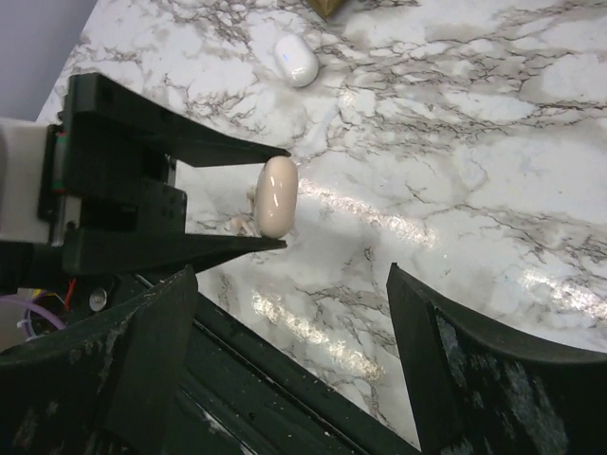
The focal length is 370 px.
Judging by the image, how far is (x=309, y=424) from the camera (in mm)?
338

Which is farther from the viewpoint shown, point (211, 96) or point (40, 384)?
point (211, 96)

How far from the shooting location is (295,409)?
347mm

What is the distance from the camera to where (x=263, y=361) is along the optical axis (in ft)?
1.215

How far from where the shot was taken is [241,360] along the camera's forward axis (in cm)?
38.0

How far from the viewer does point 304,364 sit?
1.149 feet

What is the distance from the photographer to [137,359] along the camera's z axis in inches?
3.82

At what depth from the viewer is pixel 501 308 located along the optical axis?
0.295 metres

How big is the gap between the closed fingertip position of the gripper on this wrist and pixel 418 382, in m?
0.061

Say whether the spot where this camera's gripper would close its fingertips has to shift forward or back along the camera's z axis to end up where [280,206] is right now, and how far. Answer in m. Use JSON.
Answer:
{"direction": "forward", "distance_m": 0.077}

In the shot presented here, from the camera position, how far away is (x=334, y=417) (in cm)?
33.1

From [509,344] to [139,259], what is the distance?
0.177 m

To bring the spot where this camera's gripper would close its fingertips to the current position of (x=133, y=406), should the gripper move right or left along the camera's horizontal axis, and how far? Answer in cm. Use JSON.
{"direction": "left", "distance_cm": 3.9}

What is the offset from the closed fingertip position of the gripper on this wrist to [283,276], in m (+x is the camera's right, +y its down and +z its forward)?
(-0.017, 0.028, 0.229)

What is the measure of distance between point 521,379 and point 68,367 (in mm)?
79

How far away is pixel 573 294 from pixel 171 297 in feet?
0.959

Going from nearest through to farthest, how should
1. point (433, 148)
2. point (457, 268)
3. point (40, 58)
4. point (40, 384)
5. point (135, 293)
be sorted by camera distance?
point (40, 384) < point (457, 268) < point (433, 148) < point (135, 293) < point (40, 58)

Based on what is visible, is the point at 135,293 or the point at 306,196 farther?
the point at 135,293

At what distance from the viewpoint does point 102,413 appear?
3.21 inches

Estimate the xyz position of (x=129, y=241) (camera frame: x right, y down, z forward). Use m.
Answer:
(-0.091, 0.006, 0.192)

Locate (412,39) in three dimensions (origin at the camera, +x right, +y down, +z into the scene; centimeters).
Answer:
(10.8, -19.3, 37.5)

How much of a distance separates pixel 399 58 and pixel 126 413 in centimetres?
38.6

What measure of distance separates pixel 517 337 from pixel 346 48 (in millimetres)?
393

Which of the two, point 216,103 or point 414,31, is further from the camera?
point 216,103

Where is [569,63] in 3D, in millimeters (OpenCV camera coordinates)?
(223, -141, 311)

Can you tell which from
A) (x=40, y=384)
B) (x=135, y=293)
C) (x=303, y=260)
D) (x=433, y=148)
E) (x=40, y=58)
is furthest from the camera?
(x=40, y=58)

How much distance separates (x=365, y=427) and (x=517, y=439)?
0.950ft
